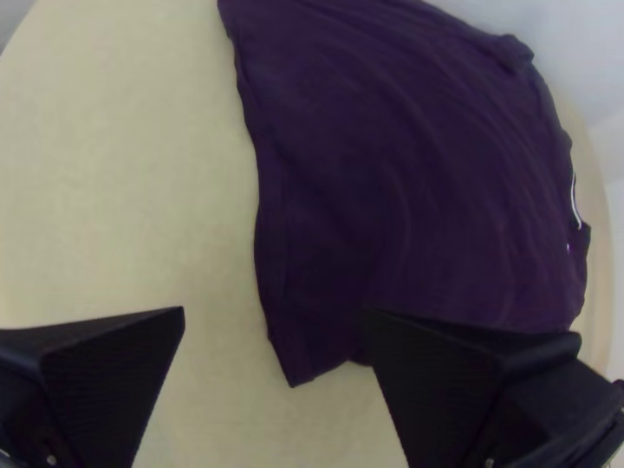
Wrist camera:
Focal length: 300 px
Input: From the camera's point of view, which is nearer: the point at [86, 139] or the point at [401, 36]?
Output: point at [86, 139]
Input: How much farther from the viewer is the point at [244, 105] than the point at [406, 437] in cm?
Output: 15.2
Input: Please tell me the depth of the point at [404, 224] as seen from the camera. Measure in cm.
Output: 24.4
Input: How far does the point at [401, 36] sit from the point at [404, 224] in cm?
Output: 23.7
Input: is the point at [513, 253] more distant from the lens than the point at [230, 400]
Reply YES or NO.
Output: YES
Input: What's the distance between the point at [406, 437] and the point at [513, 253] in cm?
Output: 29.8
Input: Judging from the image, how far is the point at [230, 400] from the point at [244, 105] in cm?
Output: 22.9
